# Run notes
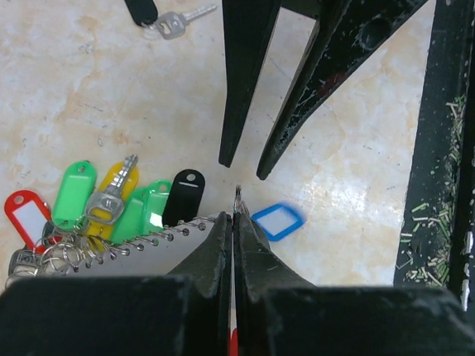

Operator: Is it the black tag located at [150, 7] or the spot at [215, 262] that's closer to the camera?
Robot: spot at [215, 262]
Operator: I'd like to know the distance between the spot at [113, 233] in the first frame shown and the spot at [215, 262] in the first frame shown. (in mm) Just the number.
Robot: 143
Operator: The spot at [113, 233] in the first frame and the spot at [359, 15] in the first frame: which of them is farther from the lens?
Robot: spot at [113, 233] in the first frame
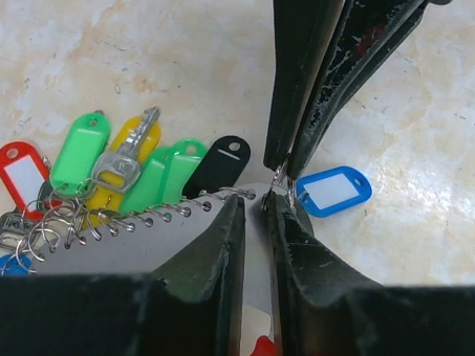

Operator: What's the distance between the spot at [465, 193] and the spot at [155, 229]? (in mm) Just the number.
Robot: 154
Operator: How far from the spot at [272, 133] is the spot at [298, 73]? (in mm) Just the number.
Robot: 24
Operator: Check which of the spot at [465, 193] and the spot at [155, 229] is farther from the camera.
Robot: spot at [465, 193]
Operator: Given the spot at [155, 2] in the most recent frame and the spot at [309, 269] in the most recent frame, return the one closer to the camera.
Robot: spot at [309, 269] in the most recent frame
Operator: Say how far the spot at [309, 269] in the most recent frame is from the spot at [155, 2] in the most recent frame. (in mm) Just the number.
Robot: 227
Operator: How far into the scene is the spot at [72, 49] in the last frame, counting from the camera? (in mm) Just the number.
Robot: 252
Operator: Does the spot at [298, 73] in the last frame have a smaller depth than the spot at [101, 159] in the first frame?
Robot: yes
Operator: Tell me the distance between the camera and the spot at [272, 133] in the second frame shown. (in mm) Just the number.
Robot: 135
